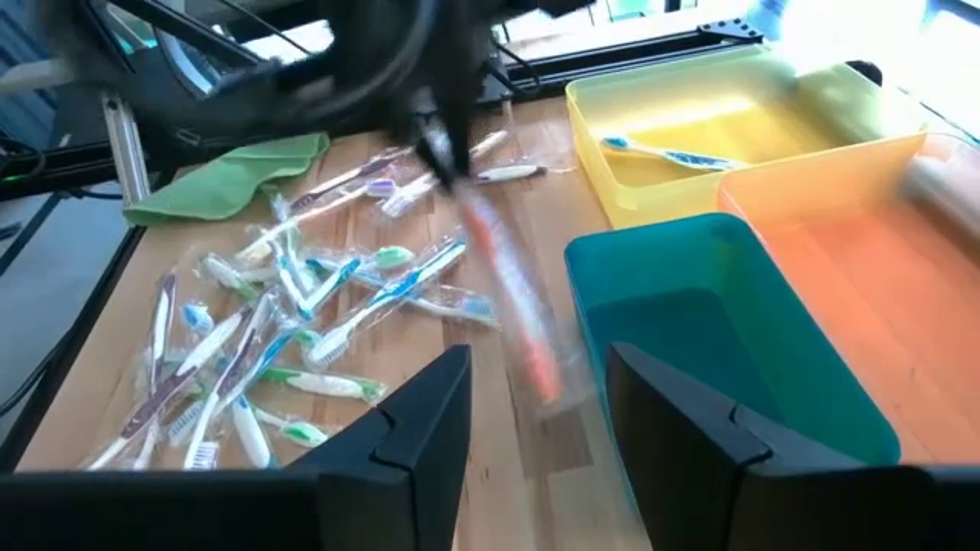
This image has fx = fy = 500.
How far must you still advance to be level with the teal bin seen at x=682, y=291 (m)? around 0.256m
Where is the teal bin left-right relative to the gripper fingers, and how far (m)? 0.128m right
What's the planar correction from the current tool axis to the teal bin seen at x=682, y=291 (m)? 0.128m right, then 0.090m down
